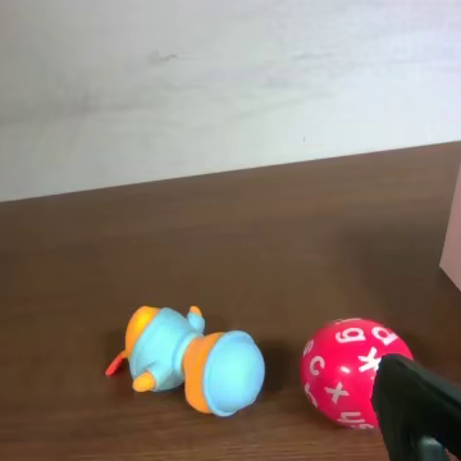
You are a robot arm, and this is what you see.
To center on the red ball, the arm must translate right.
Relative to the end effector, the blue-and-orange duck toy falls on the right.
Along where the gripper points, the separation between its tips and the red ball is 11 centimeters.
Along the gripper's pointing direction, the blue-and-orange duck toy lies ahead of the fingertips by 12 centimeters.
